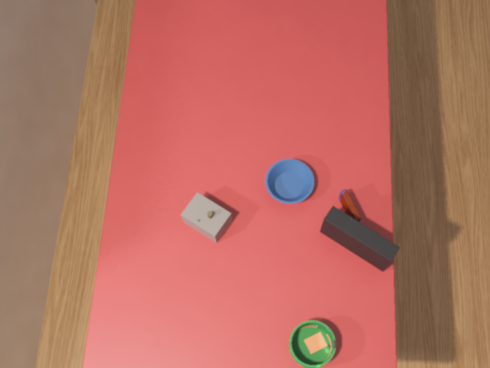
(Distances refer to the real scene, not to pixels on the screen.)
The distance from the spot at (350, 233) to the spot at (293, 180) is 17 centimetres.
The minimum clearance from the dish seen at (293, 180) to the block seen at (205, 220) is 8 centimetres.
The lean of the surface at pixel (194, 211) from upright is 90°.
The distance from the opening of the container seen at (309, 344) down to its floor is 3 centimetres.
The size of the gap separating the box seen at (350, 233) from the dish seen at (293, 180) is 5 centimetres.
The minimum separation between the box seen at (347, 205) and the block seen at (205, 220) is 20 centimetres.
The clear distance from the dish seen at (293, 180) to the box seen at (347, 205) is 5 centimetres.
